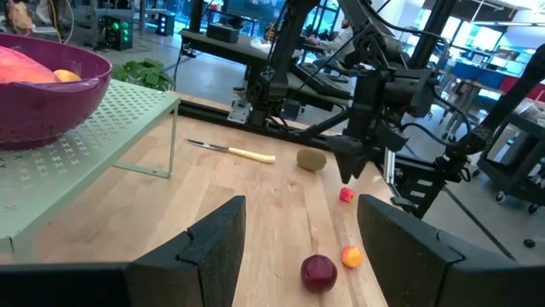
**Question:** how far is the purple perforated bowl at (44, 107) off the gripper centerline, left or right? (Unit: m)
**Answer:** left 0.18

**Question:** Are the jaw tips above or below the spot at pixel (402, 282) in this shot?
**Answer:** above

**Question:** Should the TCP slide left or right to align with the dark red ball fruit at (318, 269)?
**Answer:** right

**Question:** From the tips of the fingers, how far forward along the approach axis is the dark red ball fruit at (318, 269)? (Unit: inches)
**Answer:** 7

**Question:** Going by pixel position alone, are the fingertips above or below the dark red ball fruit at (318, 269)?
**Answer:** above

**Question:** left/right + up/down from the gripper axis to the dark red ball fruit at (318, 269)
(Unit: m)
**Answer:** right 0.05; down 0.20

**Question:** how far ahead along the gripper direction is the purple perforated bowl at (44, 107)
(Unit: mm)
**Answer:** 99

